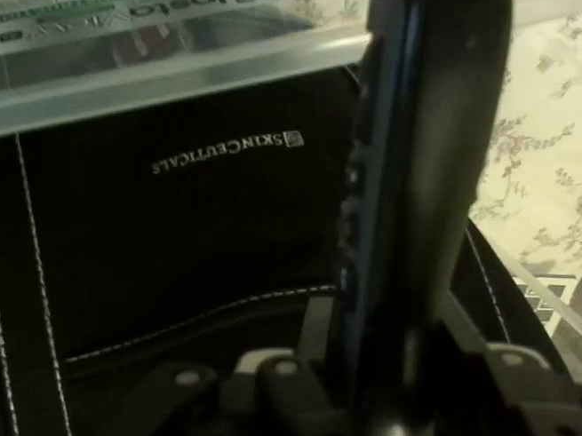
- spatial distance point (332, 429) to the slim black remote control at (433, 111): 2.3 inches
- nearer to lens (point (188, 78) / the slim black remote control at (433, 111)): The slim black remote control at (433, 111)
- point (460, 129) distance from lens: 4.8 inches
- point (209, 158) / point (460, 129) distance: 10.0 inches
